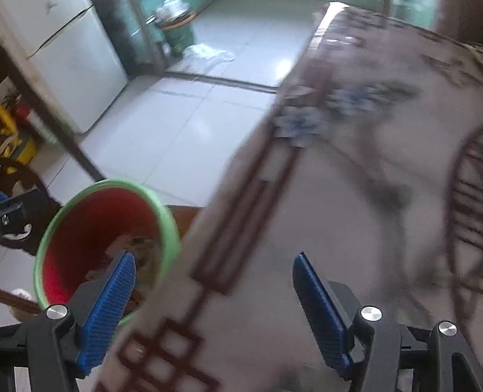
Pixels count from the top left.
Operator: Compare the depth of the point at 326,347 and the patterned tablecloth at 353,196. Which is farther?
Robot: I think the patterned tablecloth at 353,196.
Operator: The point at 247,365 closer than 9cm to the lens?
Robot: No.
Operator: Camera distance of the point at 362,175, in cm?
Robot: 29.1cm.
Operator: The point at 295,33 is it farther from camera than the point at 294,377?
Robot: Yes.
Operator: How far does the point at 9,219 lie from the point of view of this shot, in cm?
Robot: I'd estimate 13.8cm.
